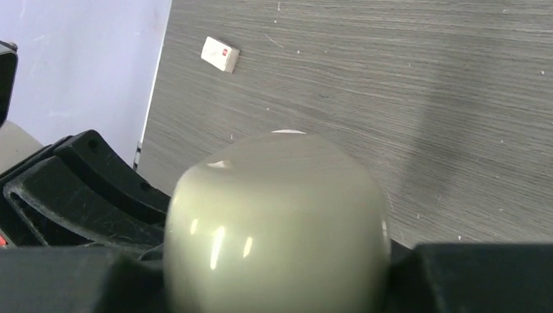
closer to camera: point 397,127 or point 515,152?
Point 515,152.

Estimate depth: point 255,109. Report lengths in cm.
About 42.2 centimeters.

Along the viewing direction, how far away is point 428,223? Report lengths in cm.
About 28.0 centimeters.

Which is further off, point 386,4 or point 161,201?
Point 386,4.

Tell me how far into the scene point 35,162 sits, measured from the camera. Report lengths in cm.
About 15.6 centimeters.

How far is it from point 397,127 over to point 386,4? Report lengths in cm.
About 11.3 centimeters.

Between point 255,109 and point 35,162, how far is it? Report lengths in cm.
About 28.3 centimeters.

